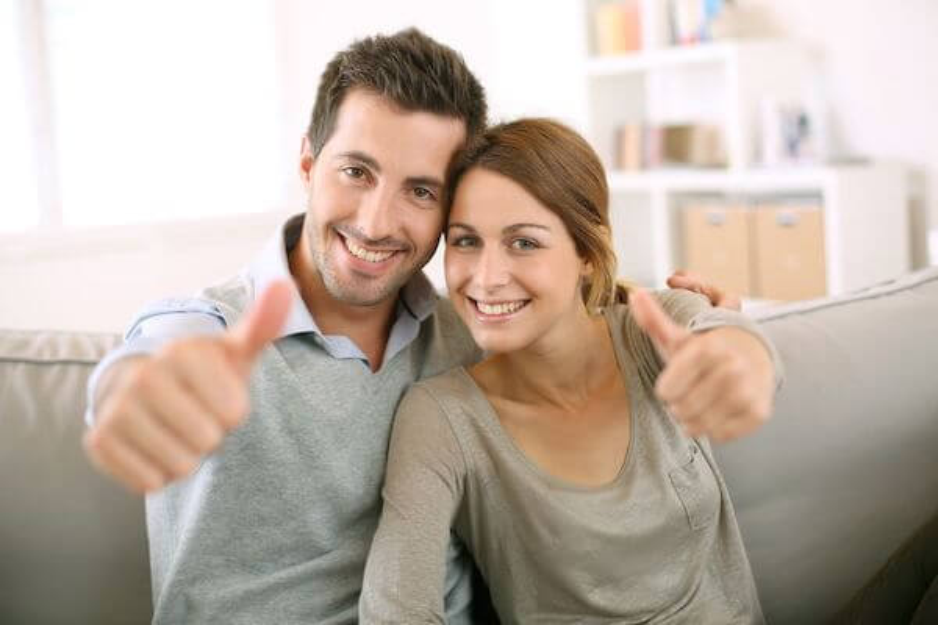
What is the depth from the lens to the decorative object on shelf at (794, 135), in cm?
430.9
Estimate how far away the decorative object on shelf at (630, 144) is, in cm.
497.7
